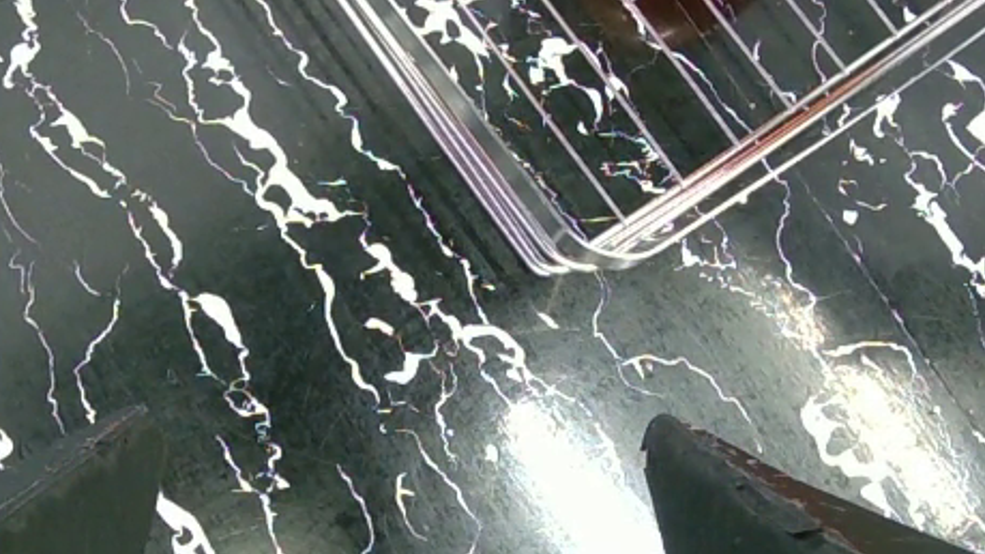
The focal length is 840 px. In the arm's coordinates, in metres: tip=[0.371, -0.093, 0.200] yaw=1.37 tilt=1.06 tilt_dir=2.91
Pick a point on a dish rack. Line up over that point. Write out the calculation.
Dish rack: at (616, 82)
Where the gripper would land: (382, 465)
Offset right in the image ≈ 0.099 m
Offset up in the image ≈ 0.167 m
Image right, in the arm's axes = (cos(yaw), sin(yaw)) = (cos(1.37), sin(1.37)) = (0.199, 0.980)
Image up, in the arm's axes = (-sin(yaw), cos(yaw)) = (-0.980, 0.199)
Move = offset right · image right + offset up · image up = 0.099 · (0.199, 0.980) + 0.167 · (-0.980, 0.199) = (-0.144, 0.130) m
Target = tip + move = (0.371, -0.093) + (-0.144, 0.130) = (0.227, 0.037) m
Length of the move = √((-0.144)² + 0.130²) = 0.194 m
Lined up before the move (within 0.02 m)? 0.194 ≥ 0.02, so no
